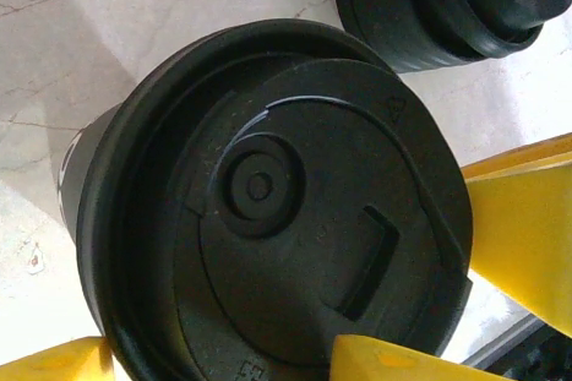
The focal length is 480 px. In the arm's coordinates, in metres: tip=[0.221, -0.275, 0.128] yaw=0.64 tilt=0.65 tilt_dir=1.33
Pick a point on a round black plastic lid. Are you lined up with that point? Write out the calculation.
Round black plastic lid: pixel (273, 229)
Where the gripper would land if lowered vertically: (221, 362)
Offset right in the image ≈ 0.006 m
Offset up in the image ≈ 0.027 m
Image right, in the arm's axes = (cos(yaw), sin(yaw)) = (cos(0.64), sin(0.64)) = (0.802, 0.597)
Image up, in the arm's axes = (-sin(yaw), cos(yaw)) = (-0.597, 0.802)
Move = offset right · image right + offset up · image up = 0.006 · (0.802, 0.597) + 0.027 · (-0.597, 0.802) = (-0.011, 0.025) m
Goal = tip + move = (0.221, -0.275) + (-0.011, 0.025) = (0.210, -0.250) m
Distance to move = √((-0.011)² + 0.025²) = 0.027 m
Lined up (within 0.02 m)? 0.027 ≥ 0.02, so no
